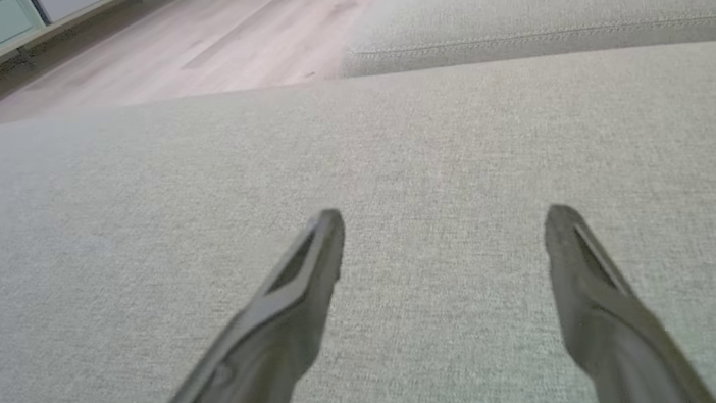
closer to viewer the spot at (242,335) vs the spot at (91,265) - The spot at (242,335)
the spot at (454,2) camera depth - 23.0 inches
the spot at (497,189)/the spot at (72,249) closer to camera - The spot at (497,189)
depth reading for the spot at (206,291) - 9.3 inches
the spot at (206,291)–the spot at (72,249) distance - 4.2 inches
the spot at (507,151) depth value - 10.1 inches
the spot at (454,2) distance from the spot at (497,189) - 16.7 inches
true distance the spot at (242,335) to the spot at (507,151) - 8.2 inches
